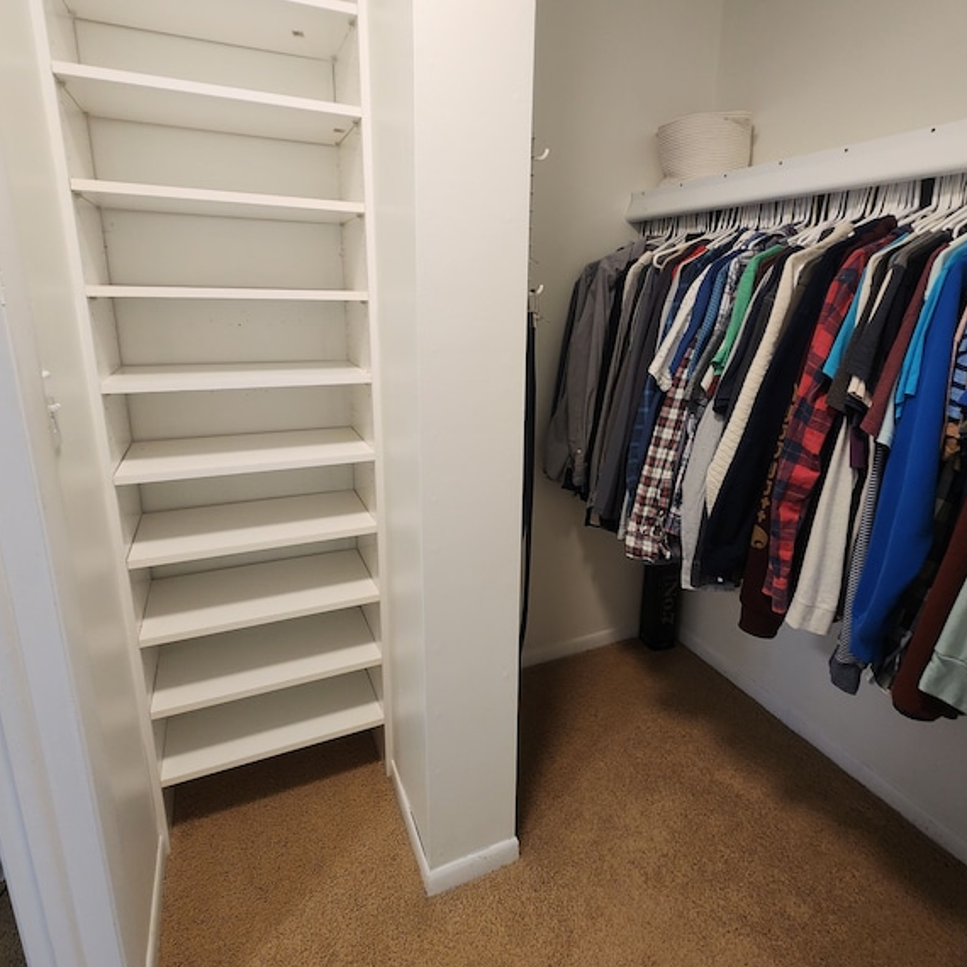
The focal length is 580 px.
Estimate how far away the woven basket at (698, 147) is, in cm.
184.8
